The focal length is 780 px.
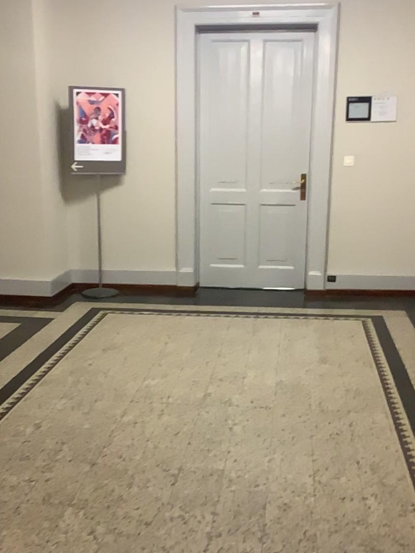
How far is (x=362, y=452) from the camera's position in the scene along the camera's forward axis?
3.67 meters

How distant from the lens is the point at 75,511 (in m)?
3.09

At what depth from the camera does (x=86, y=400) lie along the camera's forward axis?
14.1 ft

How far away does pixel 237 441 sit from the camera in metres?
3.78

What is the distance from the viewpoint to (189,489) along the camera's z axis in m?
3.28

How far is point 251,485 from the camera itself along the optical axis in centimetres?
332

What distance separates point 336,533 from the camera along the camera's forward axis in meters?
2.94

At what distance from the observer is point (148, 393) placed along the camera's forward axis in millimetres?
4422
